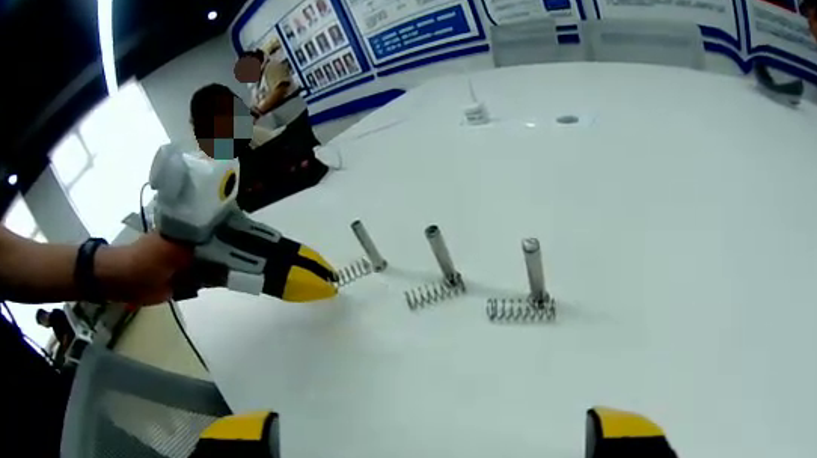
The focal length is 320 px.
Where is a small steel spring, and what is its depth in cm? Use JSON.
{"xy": [504, 311], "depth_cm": 23.3}
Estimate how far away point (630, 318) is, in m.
0.191
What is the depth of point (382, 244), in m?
0.358
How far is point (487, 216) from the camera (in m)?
0.332
